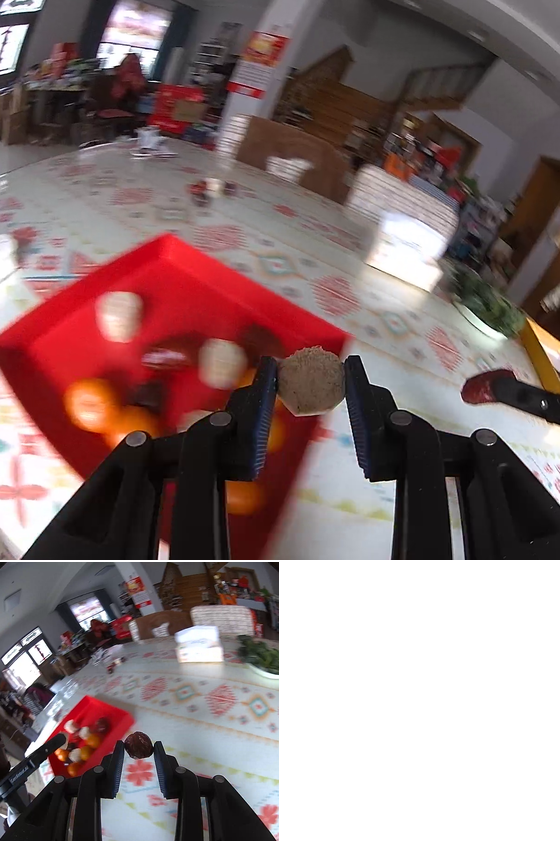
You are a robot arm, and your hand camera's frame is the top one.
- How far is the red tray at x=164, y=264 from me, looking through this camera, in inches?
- I'd say 12.2 inches.
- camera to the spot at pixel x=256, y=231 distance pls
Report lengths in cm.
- Close to 45.8 centimeters.
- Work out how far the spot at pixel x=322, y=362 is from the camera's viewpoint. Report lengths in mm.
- It's 122 millimeters away.
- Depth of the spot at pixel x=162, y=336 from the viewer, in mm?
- It's 234 millimeters away.
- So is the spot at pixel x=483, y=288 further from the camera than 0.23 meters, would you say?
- Yep
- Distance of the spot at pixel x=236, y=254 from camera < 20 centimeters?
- Nope
